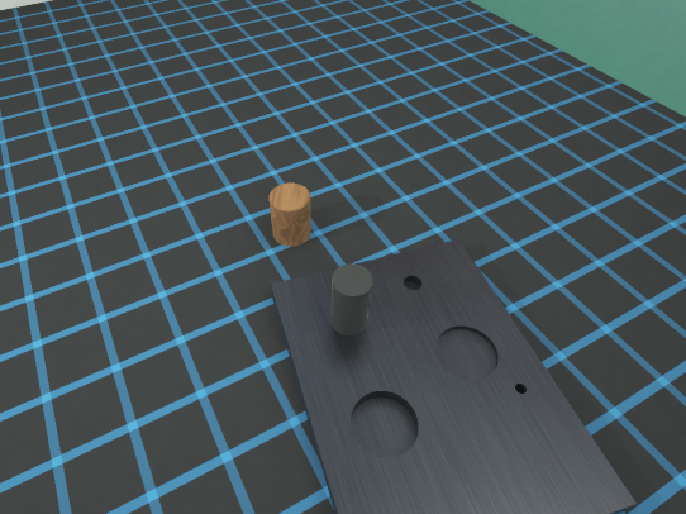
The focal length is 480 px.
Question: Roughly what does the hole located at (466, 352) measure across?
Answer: 1.4 inches

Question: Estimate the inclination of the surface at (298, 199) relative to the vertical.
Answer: 89°

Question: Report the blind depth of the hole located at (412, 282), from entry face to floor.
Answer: 0.3 inches

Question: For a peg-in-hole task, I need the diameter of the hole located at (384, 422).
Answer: 1.4 inches

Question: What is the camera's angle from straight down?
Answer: 41°

